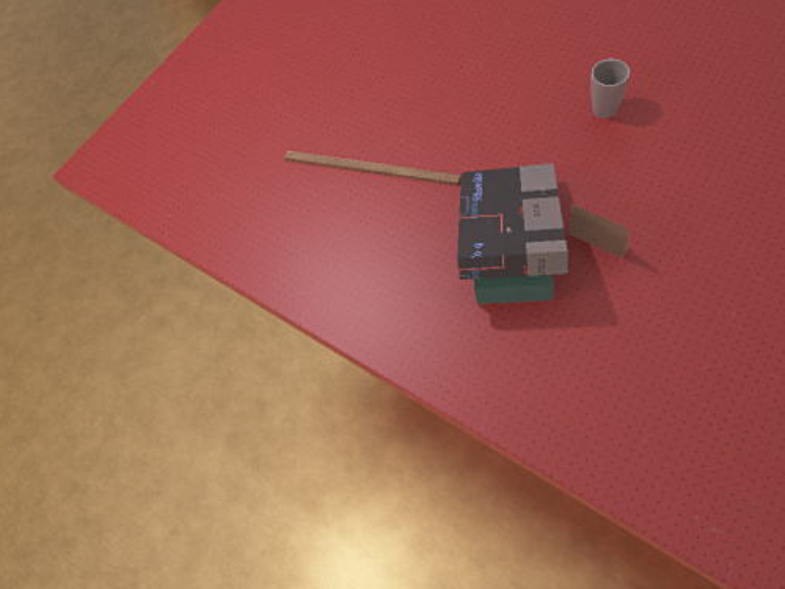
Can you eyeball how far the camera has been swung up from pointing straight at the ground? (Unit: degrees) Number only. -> 29
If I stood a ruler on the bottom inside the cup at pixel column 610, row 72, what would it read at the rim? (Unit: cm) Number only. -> 6.4
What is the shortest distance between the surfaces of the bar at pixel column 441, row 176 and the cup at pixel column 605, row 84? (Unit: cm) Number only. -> 20.6
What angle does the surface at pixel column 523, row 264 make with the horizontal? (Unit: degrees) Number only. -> 68
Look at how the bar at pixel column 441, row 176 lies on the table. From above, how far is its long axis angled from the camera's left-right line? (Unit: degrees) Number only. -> 18
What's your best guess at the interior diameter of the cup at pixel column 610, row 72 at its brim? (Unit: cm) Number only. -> 4.4
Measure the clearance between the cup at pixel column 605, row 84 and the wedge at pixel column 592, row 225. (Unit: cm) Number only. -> 17.5
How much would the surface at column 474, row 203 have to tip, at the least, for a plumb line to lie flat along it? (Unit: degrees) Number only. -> 68
